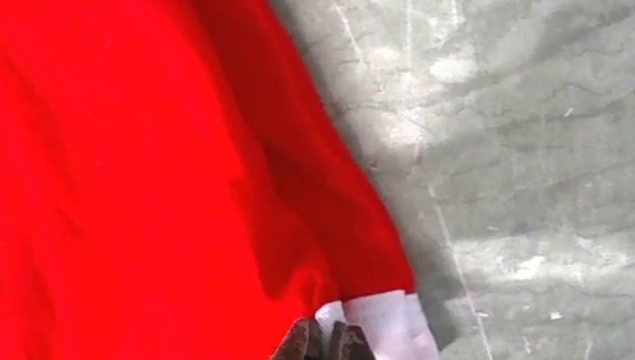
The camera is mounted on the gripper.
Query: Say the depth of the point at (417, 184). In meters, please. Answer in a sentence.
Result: The point at (417, 184) is at a depth of 0.162 meters.
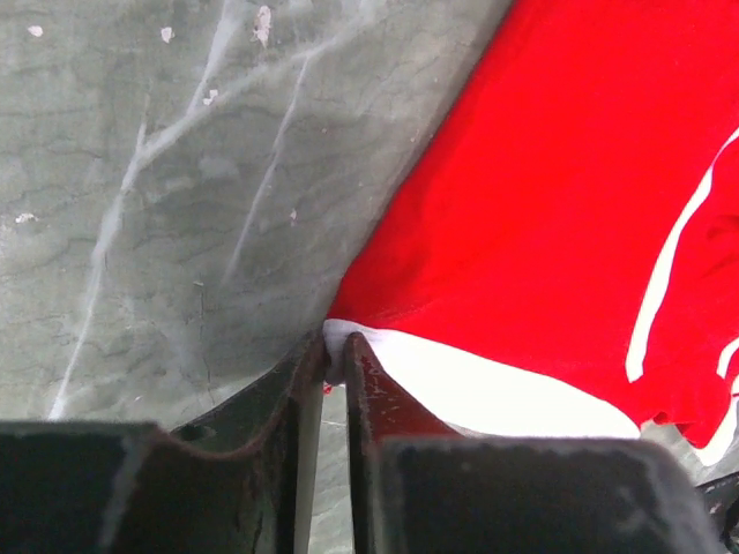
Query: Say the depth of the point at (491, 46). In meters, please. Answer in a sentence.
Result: The point at (491, 46) is at a depth of 0.131 meters.
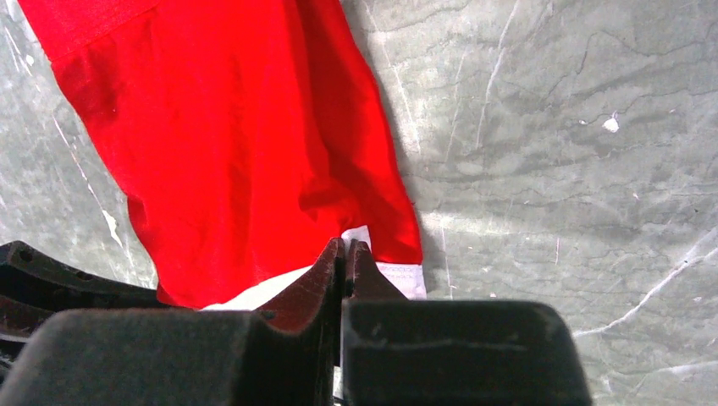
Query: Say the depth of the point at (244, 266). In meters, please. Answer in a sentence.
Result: The point at (244, 266) is at a depth of 0.219 meters.
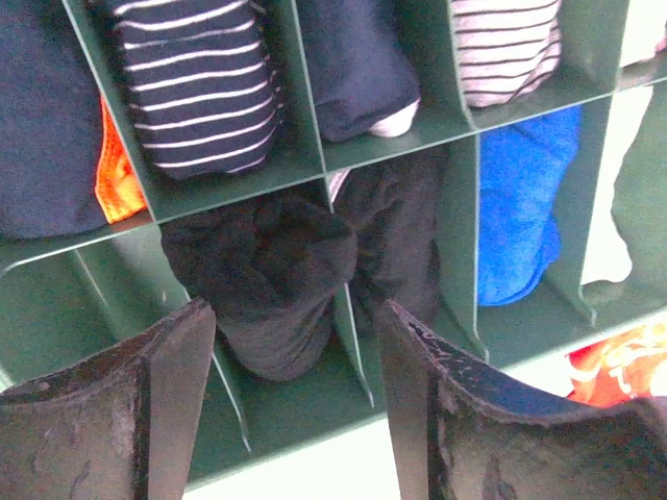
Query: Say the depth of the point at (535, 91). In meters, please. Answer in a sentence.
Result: The point at (535, 91) is at a depth of 0.186 meters.
